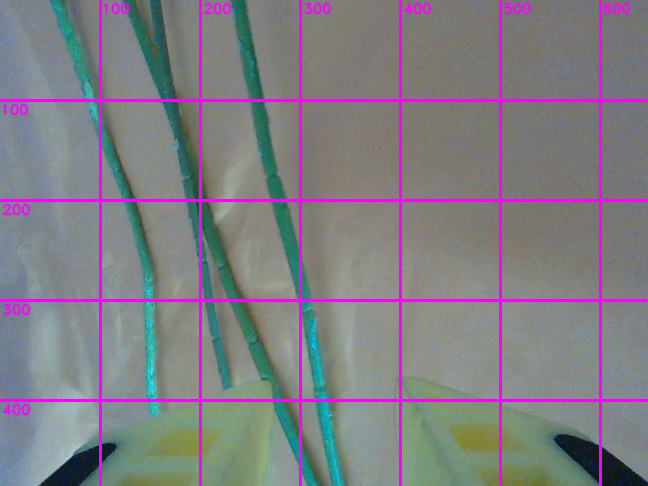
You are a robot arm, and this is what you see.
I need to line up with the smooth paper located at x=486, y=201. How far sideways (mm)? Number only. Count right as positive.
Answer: +49
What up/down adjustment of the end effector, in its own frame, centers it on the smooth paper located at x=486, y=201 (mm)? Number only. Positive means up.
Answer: +32
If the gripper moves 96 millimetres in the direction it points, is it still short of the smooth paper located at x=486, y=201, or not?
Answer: No
